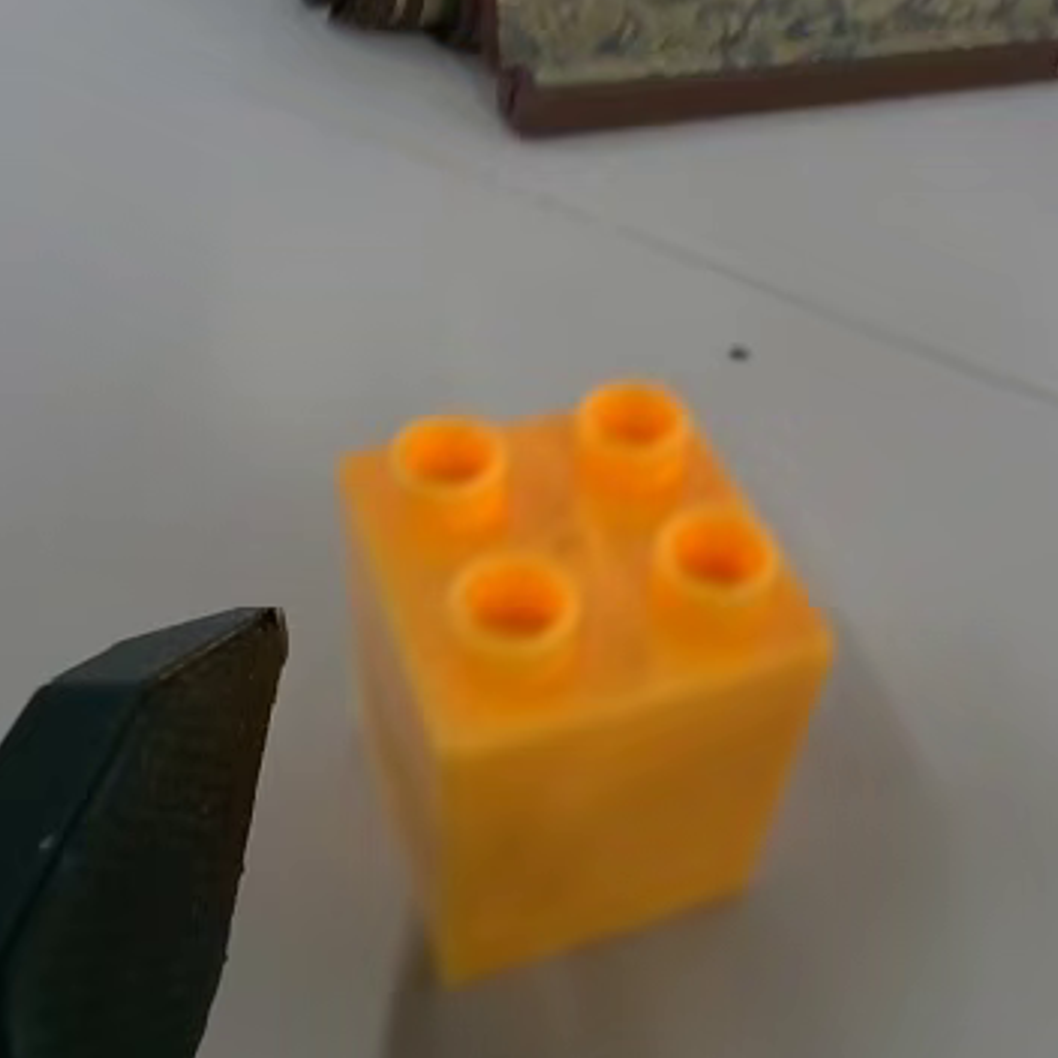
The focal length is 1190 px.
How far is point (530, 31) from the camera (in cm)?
24.0
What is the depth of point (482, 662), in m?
0.093
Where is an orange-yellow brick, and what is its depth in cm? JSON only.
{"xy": [569, 680], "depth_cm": 9.5}
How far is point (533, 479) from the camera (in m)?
0.110
